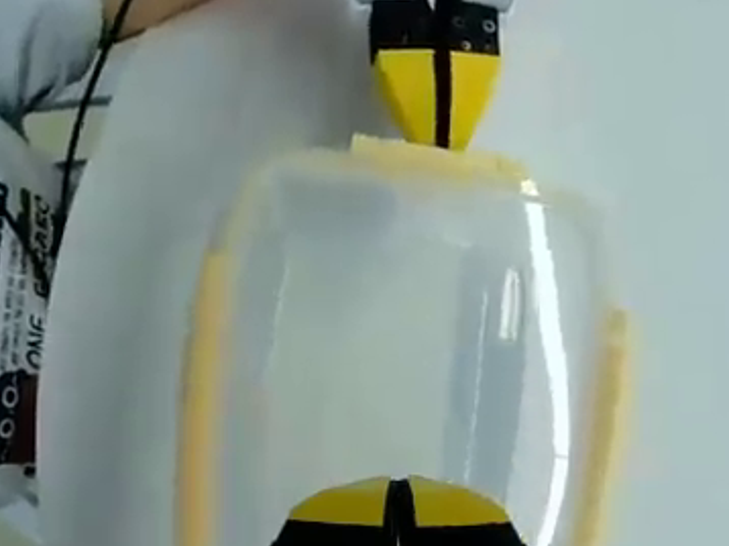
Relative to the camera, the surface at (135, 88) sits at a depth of 23.6cm.
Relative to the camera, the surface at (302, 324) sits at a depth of 20.5cm.
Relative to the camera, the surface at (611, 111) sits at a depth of 23.2cm.
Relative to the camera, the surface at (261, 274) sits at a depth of 21.0cm.
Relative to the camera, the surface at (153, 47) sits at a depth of 24.3cm.
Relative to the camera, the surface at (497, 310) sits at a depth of 20.6cm.
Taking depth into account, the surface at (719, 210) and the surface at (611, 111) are 10.6cm apart.
